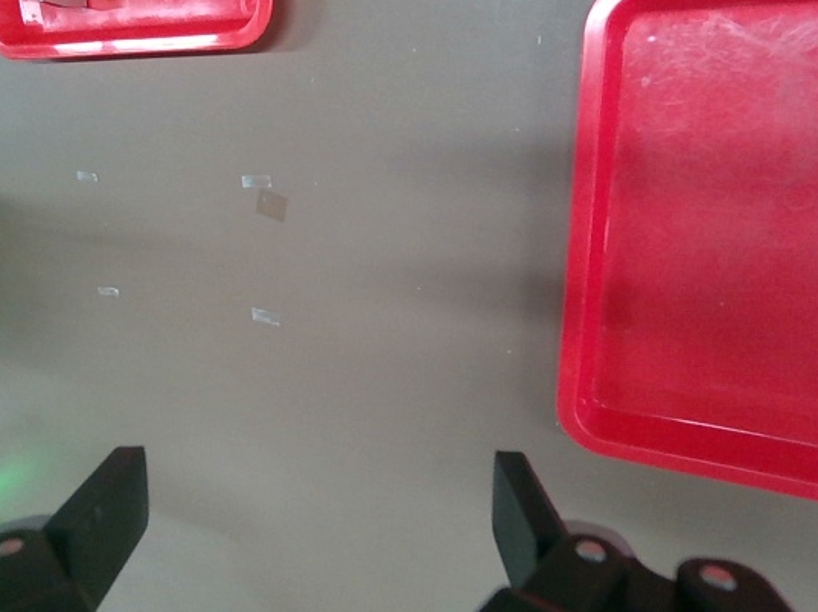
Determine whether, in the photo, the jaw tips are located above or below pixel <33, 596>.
The jaw tips appear above pixel <33, 596> in the photo.
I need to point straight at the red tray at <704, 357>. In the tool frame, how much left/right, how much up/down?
It's 9.9 inches right and 1.8 inches down.
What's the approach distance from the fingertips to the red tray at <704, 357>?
9.5 inches more.
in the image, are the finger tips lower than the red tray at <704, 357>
Yes.
